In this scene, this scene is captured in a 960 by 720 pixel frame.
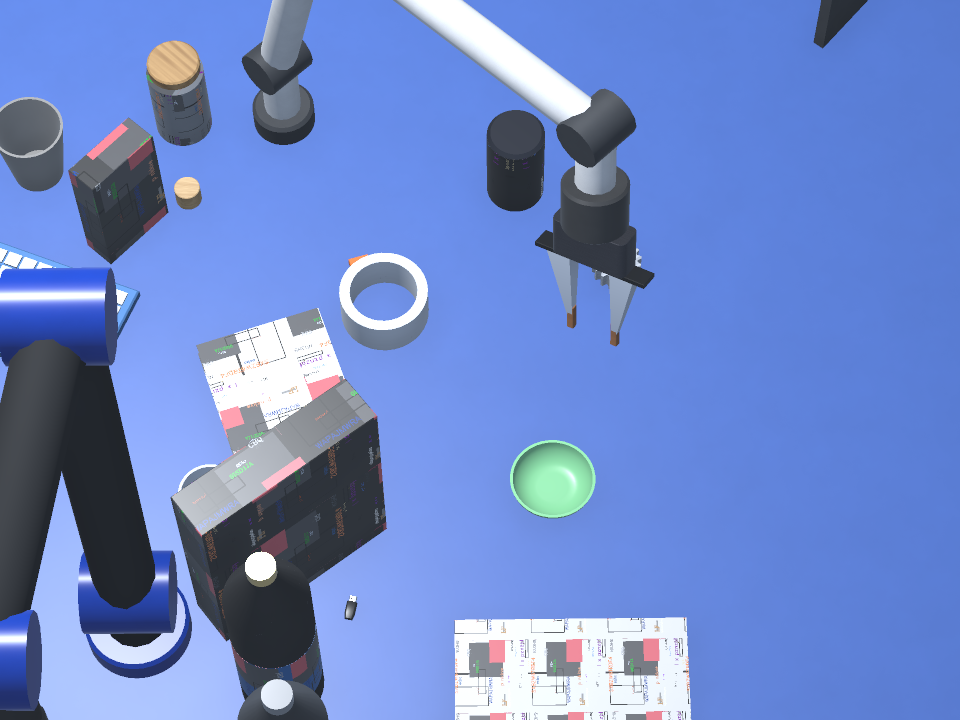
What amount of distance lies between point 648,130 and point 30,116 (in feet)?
2.367

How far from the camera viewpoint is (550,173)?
3.151 meters

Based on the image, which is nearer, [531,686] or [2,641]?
[2,641]

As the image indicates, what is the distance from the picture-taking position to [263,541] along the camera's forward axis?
2743 mm

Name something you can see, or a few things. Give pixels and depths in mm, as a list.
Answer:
- jar (178, 93): 3068 mm
- box (119, 190): 3000 mm

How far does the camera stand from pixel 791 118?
125.38 inches

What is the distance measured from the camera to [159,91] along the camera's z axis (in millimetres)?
3071

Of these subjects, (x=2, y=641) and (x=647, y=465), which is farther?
(x=647, y=465)

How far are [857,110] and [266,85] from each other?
2.301ft

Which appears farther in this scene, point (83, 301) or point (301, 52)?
point (301, 52)

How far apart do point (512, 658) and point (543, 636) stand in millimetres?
41

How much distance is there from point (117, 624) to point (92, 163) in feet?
1.743

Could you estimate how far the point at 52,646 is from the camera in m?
2.877

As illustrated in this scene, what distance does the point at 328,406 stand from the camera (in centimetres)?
270.0

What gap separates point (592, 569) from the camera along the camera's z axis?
2916mm

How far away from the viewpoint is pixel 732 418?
9.844 ft

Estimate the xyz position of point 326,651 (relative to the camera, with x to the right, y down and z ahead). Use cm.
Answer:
(-16.4, 31.1, 287.3)

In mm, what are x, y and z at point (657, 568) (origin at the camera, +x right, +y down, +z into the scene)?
(192, 226, 2916)
